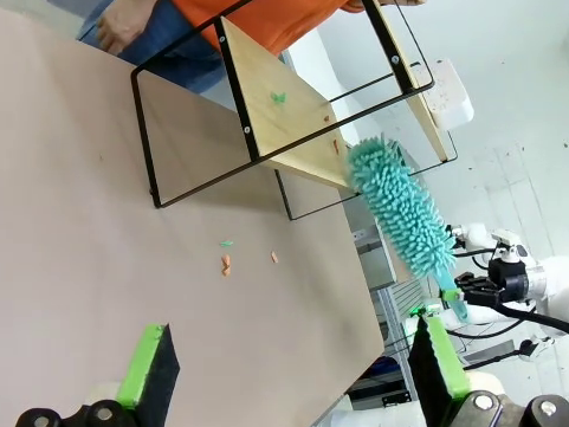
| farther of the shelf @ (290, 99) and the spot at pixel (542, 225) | spot at pixel (542, 225) |
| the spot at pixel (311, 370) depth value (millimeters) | 738 |
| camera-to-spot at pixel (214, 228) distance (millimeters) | 631 |
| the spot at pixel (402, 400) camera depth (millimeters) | 2042 |
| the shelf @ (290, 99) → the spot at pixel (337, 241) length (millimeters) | 550 |
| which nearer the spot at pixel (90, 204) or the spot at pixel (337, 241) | spot at pixel (90, 204) |
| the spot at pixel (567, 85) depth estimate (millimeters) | 2952 |
